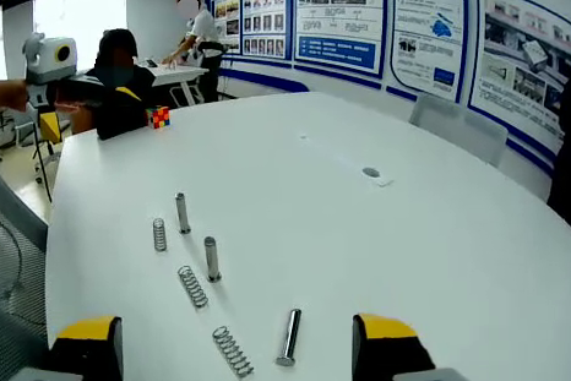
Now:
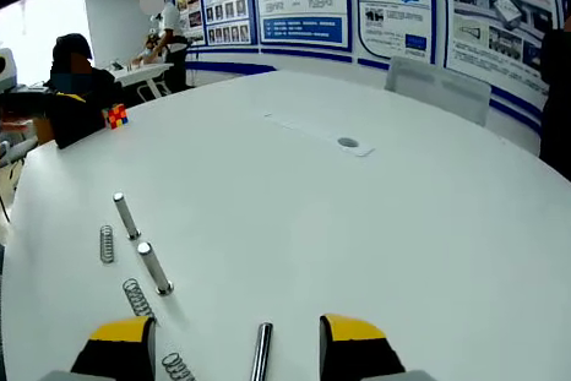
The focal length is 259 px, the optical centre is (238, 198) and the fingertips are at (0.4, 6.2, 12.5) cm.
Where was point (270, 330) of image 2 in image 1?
[299, 315]
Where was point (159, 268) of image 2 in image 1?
[215, 259]
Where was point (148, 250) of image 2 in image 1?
[212, 243]
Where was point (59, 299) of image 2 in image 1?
[111, 278]
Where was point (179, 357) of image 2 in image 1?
[227, 330]
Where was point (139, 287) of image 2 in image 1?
[192, 273]
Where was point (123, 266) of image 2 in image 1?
[175, 255]
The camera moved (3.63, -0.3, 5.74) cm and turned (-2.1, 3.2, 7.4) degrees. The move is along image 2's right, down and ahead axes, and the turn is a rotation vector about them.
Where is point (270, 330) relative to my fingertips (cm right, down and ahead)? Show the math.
In image 1: (299, 315)
Lens distortion: noticeable, but triangulation still works here
Corrected for the turn = (299, 315) rotated by (2.1, -3.2, -7.4) degrees = (297, 295)
Disparity in y = 295 - 330 = -35 px
Pixels from centre = 295 - 198 = 97 px
Depth = (focal length * move down - pixels from centre * move ahead) / disparity = (259 * (-0.3) - 97 * 5.74) / (-35) = (-77.7 - 556.78) / (-35) = -634.48 / (-35) = 18.1 cm
Right of the camera ~ 2.5 cm
Down from the camera ~ 10.3 cm
From the fingertips = (right, down, depth) - fingertips = (2.5, 10.3, 18.1) - (0.4, 6.2, 12.5) = (2.1, 4.1, 5.6) cm
If I closed now, would that point be between the fingertips? no
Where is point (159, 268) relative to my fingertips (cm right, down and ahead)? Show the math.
In image 1: (215, 259)
Lens distortion: too large to triangulate
Depth by eye ~ 20.4 cm
Right of the camera ~ -6.5 cm
Down from the camera ~ 5.9 cm
From the fingertips = (right, down, depth) - fingertips = (-6.5, 5.9, 20.4) - (0.4, 6.2, 12.5) = (-6.9, -0.3, 7.9) cm
If I closed now, would that point be between the fingertips? no
